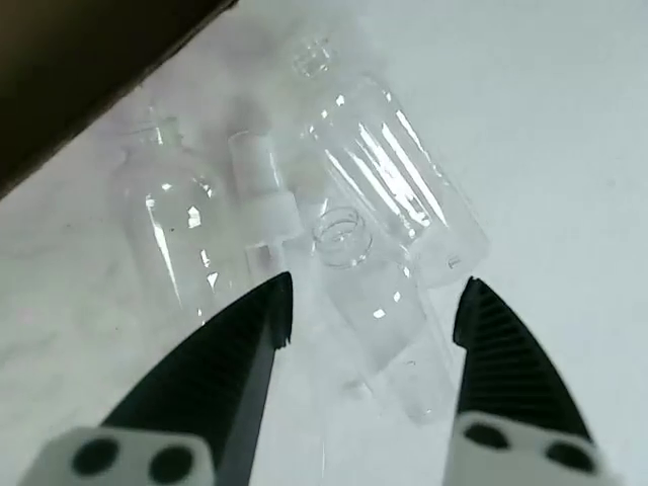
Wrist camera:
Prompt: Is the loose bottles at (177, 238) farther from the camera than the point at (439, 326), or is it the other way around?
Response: point at (439, 326)

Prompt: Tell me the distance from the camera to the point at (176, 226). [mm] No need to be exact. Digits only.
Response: 189

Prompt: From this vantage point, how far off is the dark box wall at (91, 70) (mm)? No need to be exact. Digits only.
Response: 168

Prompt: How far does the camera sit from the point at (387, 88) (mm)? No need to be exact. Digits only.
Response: 212

